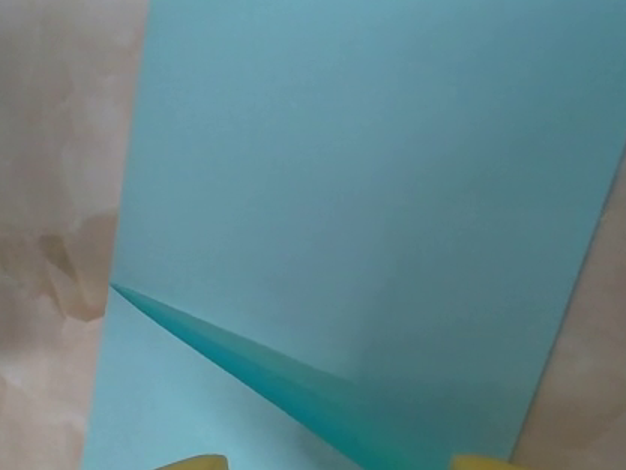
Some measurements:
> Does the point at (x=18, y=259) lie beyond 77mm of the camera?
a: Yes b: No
a
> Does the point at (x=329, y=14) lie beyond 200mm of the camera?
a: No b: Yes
a
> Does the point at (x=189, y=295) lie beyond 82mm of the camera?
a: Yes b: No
a
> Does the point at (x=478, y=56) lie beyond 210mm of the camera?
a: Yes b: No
b
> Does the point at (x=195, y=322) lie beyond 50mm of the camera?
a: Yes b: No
a
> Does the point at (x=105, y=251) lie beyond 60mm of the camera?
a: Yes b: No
a
